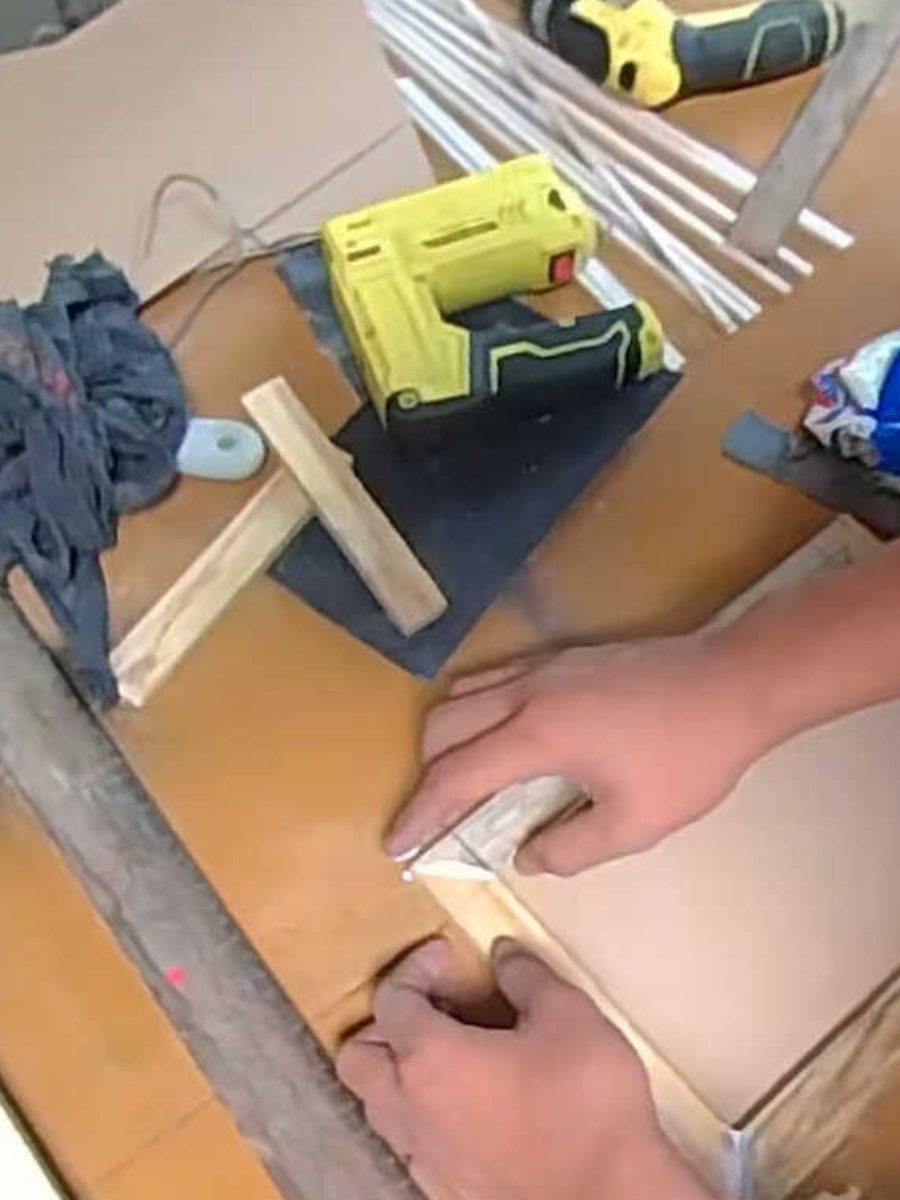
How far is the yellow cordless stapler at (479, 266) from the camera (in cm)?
65.7
